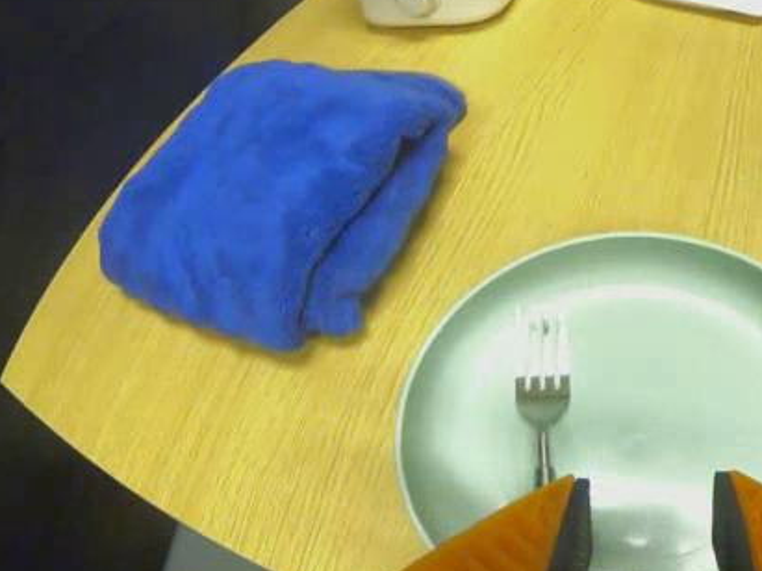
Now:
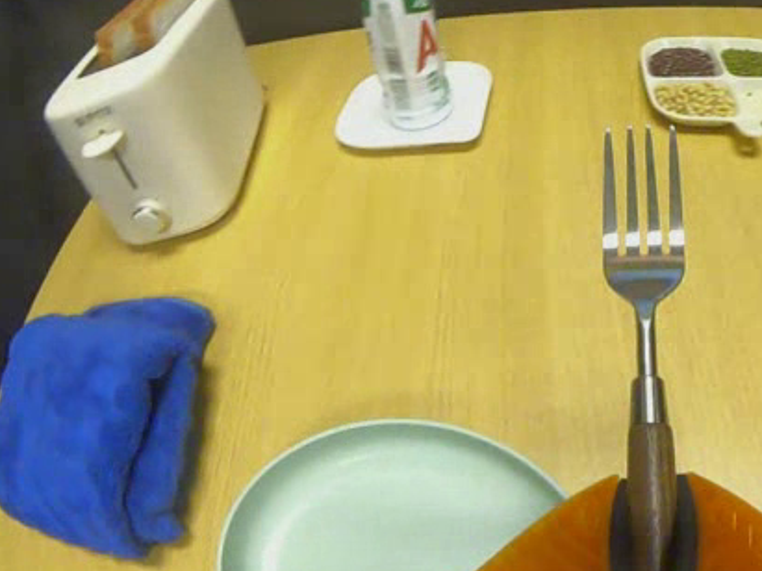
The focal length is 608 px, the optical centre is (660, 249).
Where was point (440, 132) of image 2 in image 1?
[730, 1]
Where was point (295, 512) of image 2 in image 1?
[533, 319]
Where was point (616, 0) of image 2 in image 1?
out of view
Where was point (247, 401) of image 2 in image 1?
[488, 194]
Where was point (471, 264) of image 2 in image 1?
[757, 126]
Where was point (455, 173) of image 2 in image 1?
[740, 41]
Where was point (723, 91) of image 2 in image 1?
out of view
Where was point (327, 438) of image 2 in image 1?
[599, 241]
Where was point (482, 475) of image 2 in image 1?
[754, 320]
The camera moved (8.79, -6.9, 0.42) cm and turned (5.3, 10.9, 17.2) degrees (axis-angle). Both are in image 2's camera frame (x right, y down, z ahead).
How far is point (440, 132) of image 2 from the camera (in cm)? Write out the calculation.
In image 1: (730, 1)
Lens distortion: too large to triangulate
Depth ≈ 46.9 cm
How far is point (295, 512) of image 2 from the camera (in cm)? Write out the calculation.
In image 1: (533, 319)
Lens distortion: too large to triangulate
Depth ≈ 23.1 cm
